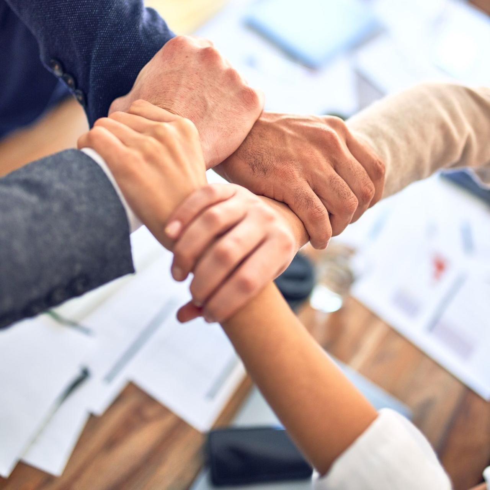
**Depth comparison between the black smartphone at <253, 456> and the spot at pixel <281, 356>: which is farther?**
The black smartphone at <253, 456>.

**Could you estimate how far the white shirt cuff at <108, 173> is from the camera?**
687 millimetres.

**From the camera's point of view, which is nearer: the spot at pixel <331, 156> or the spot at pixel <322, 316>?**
The spot at pixel <331, 156>.

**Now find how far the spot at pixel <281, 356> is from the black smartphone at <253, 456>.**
259 millimetres.

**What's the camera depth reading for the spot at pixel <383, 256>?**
1212 millimetres.

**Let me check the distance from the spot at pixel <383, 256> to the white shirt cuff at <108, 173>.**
656 millimetres.

